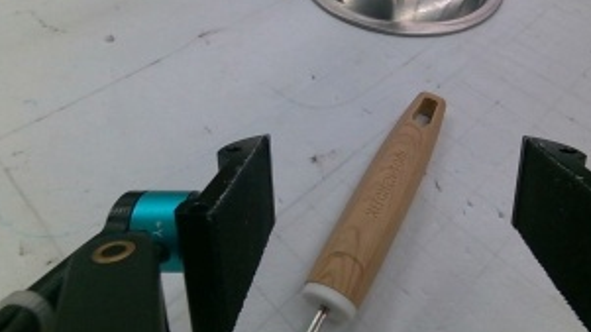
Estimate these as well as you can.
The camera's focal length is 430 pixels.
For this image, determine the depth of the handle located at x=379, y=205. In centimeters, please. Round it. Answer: 17
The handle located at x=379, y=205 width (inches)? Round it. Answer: 1
